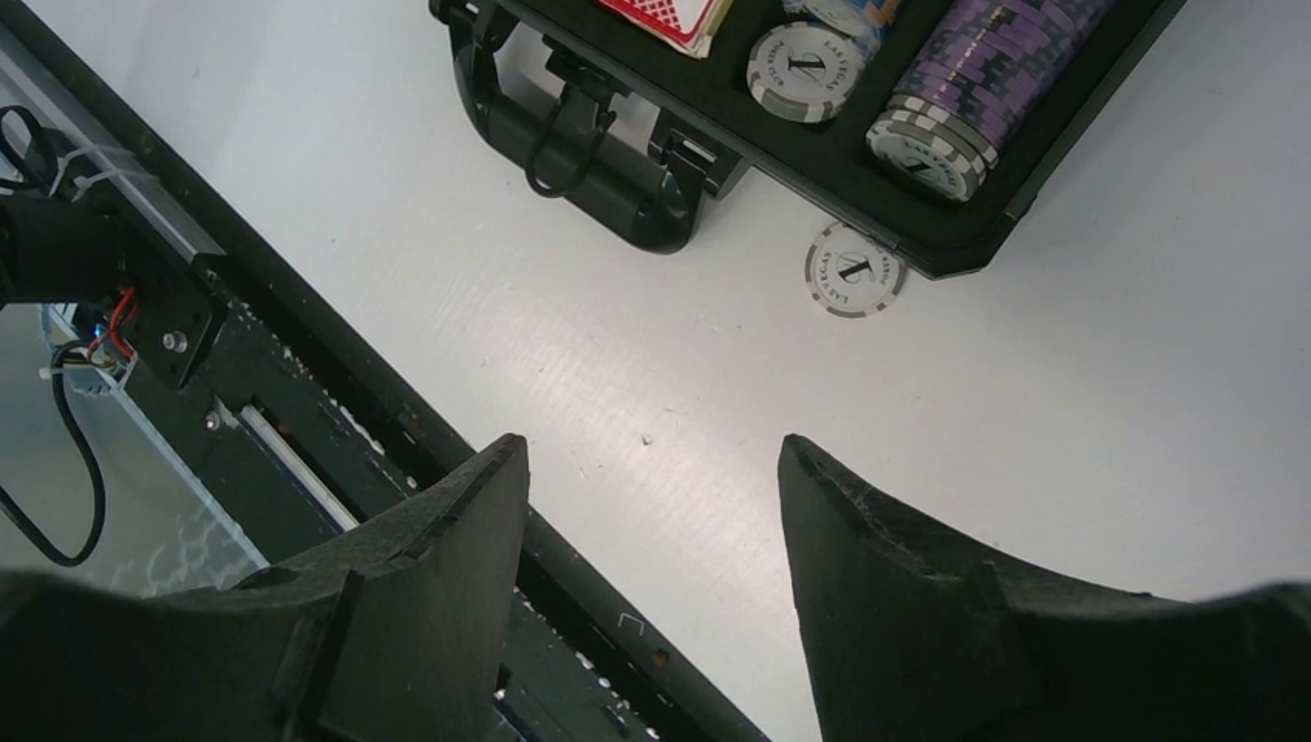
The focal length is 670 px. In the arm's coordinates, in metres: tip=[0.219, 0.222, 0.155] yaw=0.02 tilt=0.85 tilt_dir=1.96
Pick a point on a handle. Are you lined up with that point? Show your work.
Handle: at (643, 212)
Going straight down, the gripper lands at: (787, 372)
Gap right in the picture ≈ -0.058 m
Gap up in the picture ≈ 0.067 m
Picture right, in the arm's axes = (cos(yaw), sin(yaw)) = (cos(0.02), sin(0.02)) = (1.000, 0.020)
Picture up, in the arm's axes = (-sin(yaw), cos(yaw)) = (-0.020, 1.000)
Move = gap right * picture right + gap up * picture up = -0.058 * (1.000, 0.020) + 0.067 * (-0.020, 1.000) = (-0.059, 0.066) m
Goal = tip + move = (0.219, 0.222) + (-0.059, 0.066) = (0.160, 0.288) m
Distance to move = sqrt((-0.059)^2 + 0.066^2) = 0.089 m
Lined up (within 0.02 m)? 0.089 >= 0.02, so no
